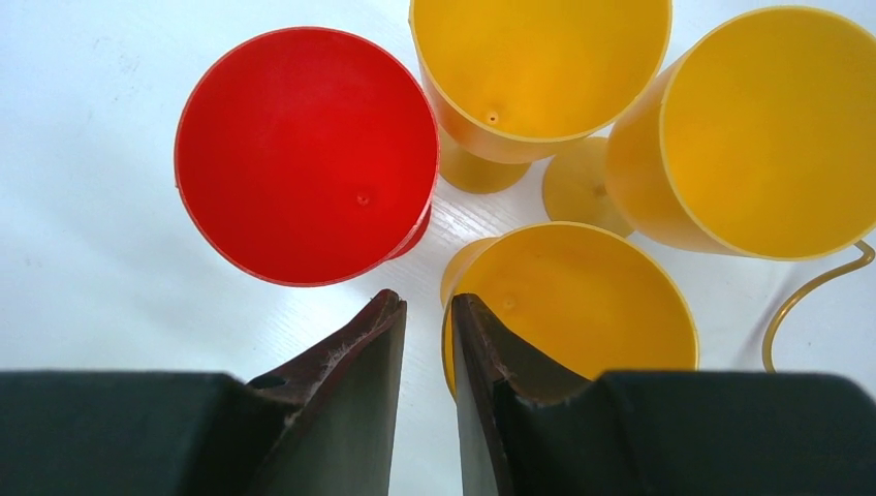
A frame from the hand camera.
Q1. Is the gap between the fingertips and the red cup located at (333,93) smaller than 40 mm?
A) Yes
B) No
A1. B

